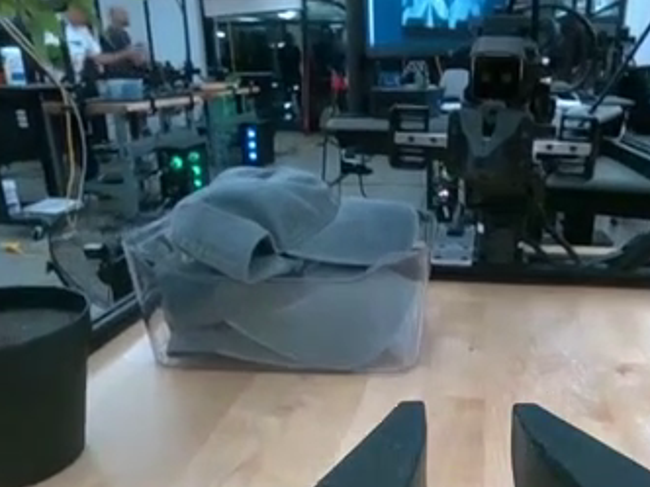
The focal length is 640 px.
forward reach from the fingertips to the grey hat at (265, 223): 39.7 cm.
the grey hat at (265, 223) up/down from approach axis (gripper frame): Down by 5.0 cm.
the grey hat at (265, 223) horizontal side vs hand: Left.
